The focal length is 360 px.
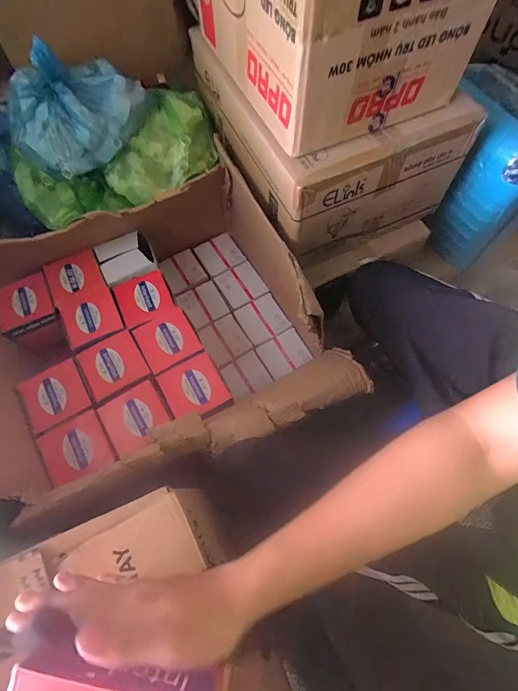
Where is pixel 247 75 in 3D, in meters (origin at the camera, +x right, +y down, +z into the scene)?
(-0.019, -0.473, 0.631)

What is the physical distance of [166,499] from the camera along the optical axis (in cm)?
40.5

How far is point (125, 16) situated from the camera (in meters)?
0.859

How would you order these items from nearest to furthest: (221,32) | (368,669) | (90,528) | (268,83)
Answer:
(90,528)
(268,83)
(221,32)
(368,669)

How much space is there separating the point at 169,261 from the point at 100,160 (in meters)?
0.329

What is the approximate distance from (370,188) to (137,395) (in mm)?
601

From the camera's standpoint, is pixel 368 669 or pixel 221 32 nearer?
pixel 221 32

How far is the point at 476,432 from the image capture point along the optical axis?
0.289 meters

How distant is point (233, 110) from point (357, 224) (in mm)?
338

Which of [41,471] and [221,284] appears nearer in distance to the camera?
[41,471]

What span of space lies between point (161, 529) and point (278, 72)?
0.643 metres

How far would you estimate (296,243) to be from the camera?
0.707m

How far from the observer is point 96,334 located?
2.557 ft

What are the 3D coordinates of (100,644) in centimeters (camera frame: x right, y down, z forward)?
(-9.9, 18.7, 22.6)

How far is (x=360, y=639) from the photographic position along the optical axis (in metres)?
0.899

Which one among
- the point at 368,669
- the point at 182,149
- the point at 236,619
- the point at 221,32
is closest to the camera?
the point at 236,619

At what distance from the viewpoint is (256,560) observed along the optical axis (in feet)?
0.947

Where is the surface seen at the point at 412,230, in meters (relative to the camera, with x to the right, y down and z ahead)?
(0.363, -0.271, 0.852)

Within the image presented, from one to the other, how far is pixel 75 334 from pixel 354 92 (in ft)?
2.286

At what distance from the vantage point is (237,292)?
1017mm

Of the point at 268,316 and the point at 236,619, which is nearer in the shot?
the point at 236,619

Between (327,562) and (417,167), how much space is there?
2.257ft

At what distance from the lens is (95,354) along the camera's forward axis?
761mm
